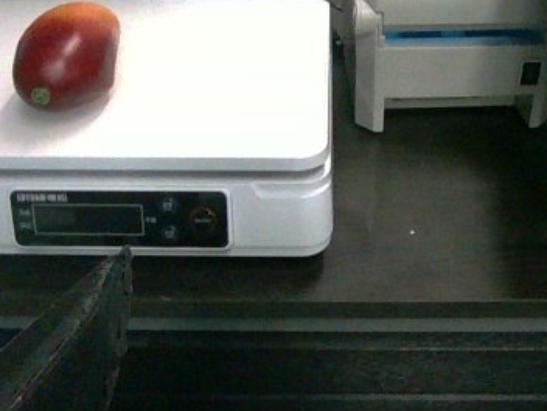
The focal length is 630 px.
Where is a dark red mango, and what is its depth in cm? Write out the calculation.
Pixel: (66, 53)
Opposite edges: (14, 56), (117, 56)
Size in pixels = 117 - 14 = 103 px
Real size ≈ 6.2 cm
Depth = focal length * real size / size in pixels = 630 * 6.2 / 103 = 37.9 cm
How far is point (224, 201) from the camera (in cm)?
36.9
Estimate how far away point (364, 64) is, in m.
0.530
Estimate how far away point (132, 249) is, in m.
0.381
